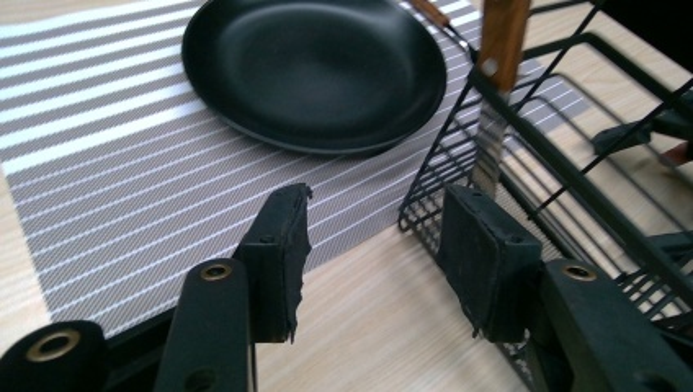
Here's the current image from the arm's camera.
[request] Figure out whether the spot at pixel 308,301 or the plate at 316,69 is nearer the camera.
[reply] The spot at pixel 308,301 is closer.
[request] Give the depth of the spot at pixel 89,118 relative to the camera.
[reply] Looks like 25.3 cm.
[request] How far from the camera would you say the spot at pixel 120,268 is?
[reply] About 20.4 cm.
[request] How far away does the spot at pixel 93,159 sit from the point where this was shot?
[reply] Approximately 23.7 cm.
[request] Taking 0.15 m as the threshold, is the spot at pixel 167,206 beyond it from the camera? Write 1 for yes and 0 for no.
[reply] 1
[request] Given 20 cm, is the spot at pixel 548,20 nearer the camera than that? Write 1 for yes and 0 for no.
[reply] 0
